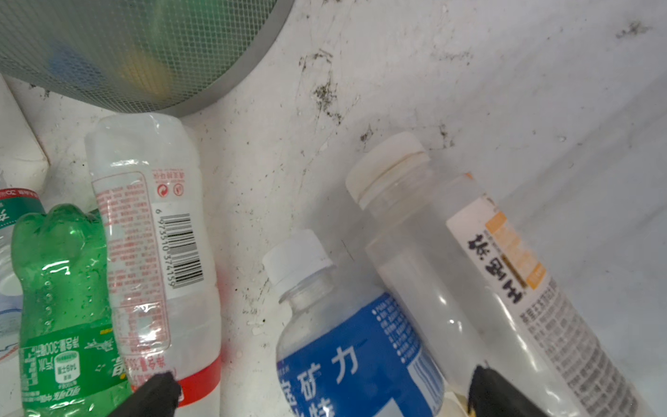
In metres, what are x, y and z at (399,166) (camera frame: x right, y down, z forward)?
(0.028, -0.017, 0.137)

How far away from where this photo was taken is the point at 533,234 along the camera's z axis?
0.164 meters

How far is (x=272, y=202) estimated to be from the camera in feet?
0.654

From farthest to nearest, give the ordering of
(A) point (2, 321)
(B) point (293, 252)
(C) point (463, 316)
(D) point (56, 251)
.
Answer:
(A) point (2, 321), (D) point (56, 251), (B) point (293, 252), (C) point (463, 316)

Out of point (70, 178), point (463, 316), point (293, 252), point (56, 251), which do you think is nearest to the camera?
point (463, 316)

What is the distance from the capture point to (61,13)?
124mm

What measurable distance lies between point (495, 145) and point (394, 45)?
0.079 meters

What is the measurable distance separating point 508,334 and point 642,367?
8.9 cm

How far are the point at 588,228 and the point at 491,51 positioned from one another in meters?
0.097

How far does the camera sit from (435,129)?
180 mm

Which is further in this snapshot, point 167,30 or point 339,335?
point 167,30

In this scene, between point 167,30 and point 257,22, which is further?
point 257,22

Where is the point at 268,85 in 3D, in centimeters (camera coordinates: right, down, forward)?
(-4.3, -7.5, 20.7)

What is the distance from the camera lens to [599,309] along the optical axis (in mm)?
155

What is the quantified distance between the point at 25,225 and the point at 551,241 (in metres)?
0.285

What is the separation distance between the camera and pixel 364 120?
0.190m

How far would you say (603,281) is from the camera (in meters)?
0.156

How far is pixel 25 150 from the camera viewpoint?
0.246m

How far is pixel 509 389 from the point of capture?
85 mm

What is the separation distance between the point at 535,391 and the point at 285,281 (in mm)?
102

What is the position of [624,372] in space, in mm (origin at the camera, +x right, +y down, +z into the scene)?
(132, 70, 151)

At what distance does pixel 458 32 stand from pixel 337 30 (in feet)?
0.233
